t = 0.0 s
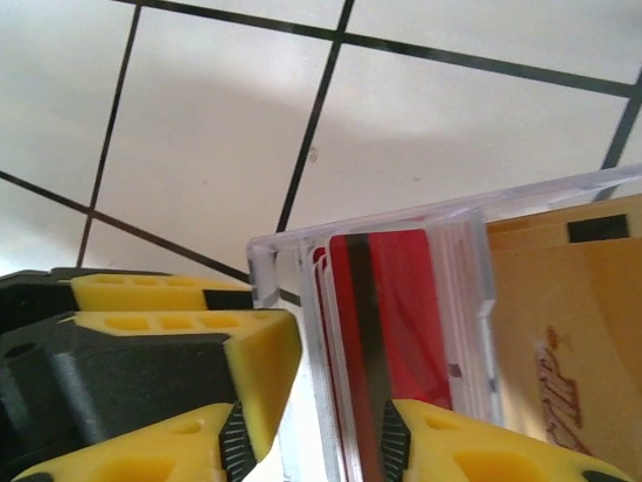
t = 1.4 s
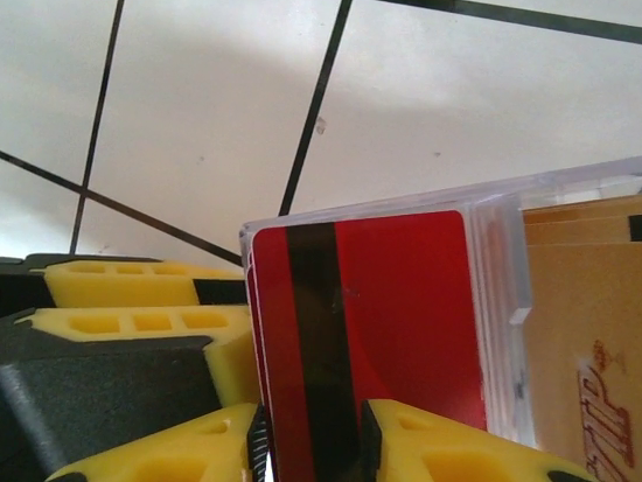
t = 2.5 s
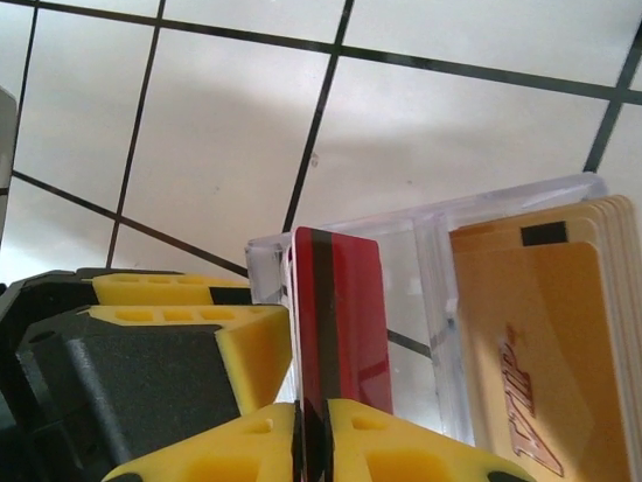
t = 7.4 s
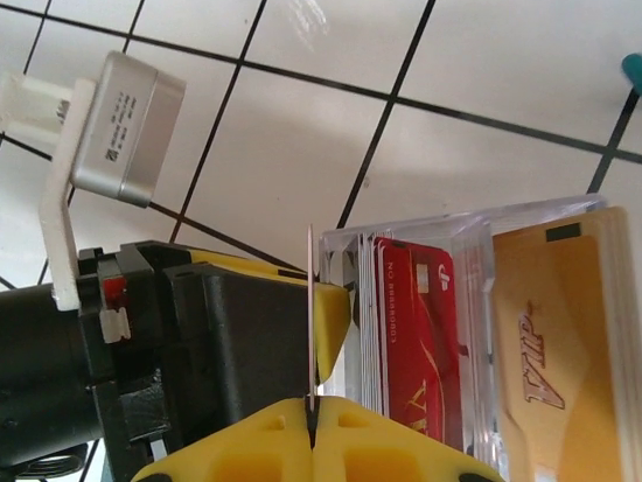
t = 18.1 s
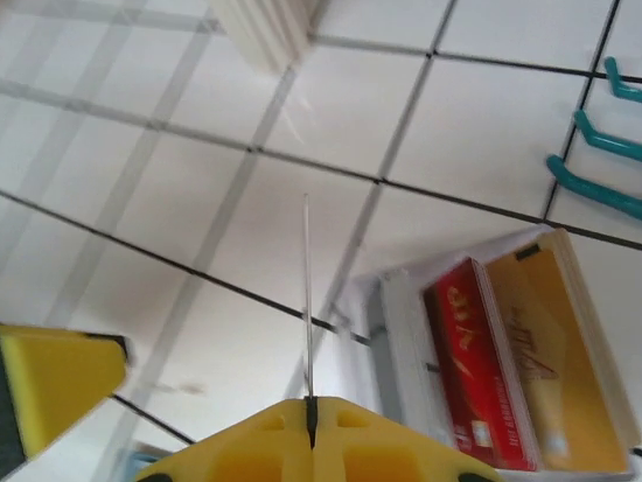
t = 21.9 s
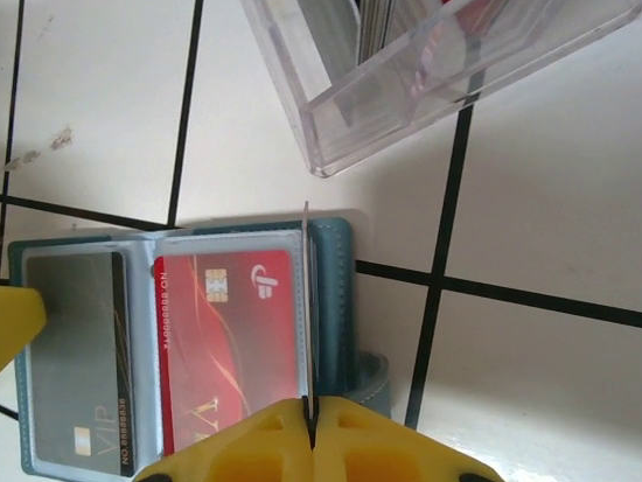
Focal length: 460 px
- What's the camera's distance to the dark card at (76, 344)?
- 17.9 cm.
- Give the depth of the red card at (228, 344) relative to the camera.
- 15.0 cm.
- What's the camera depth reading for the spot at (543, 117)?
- 12.7 cm.
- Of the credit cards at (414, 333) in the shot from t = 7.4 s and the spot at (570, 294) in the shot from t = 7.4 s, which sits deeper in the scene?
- The credit cards at (414, 333) in the shot from t = 7.4 s.
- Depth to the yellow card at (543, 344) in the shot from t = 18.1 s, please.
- 18.5 cm.
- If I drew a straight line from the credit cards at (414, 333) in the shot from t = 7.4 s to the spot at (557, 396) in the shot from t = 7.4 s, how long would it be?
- 4.9 cm.
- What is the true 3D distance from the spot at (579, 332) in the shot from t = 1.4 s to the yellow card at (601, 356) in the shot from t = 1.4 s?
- 0.6 cm.
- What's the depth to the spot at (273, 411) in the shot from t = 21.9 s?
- 8.2 cm.
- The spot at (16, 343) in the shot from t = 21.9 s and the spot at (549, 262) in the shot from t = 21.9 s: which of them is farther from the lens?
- The spot at (16, 343) in the shot from t = 21.9 s.
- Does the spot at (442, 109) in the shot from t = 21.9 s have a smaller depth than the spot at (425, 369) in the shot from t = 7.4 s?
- Yes.
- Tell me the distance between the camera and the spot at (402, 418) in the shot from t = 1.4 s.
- 8.0 cm.
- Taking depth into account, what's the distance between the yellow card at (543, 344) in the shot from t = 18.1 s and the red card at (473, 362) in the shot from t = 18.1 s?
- 3.2 cm.
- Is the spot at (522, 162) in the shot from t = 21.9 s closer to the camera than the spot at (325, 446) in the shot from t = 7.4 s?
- No.
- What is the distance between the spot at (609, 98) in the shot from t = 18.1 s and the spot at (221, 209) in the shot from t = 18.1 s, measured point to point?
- 25.6 cm.
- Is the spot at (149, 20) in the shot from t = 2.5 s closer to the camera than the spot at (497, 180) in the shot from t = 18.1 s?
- Yes.
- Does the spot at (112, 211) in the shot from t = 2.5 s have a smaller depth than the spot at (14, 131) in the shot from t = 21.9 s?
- No.
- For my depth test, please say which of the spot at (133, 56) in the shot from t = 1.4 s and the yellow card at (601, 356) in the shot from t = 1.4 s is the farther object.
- The spot at (133, 56) in the shot from t = 1.4 s.
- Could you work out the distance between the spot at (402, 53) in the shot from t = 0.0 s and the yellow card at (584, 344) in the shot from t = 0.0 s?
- 11.7 cm.
